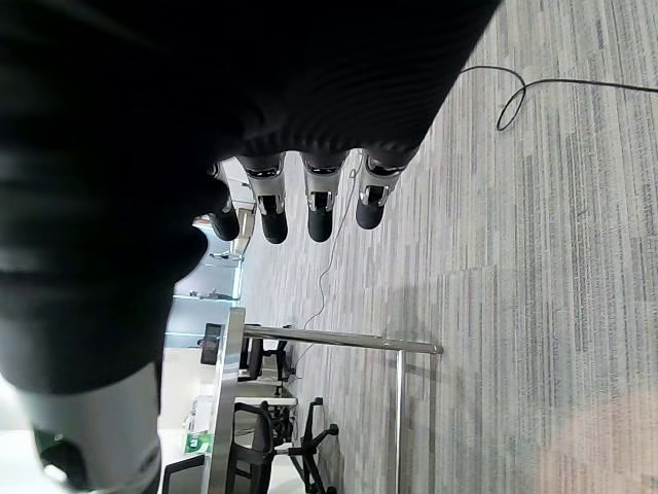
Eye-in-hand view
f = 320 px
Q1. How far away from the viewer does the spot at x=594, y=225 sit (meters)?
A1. Maybe 0.740 meters.

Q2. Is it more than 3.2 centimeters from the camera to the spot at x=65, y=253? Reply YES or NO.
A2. YES

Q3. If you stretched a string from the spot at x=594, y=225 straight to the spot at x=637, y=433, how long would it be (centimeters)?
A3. It comes to 43.0 centimeters.

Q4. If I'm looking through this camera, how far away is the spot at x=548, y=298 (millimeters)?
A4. Close to 829 millimeters.

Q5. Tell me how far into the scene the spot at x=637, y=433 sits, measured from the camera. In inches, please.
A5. The depth is 23.6 inches.

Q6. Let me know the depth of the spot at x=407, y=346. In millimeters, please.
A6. Its depth is about 1098 millimeters.

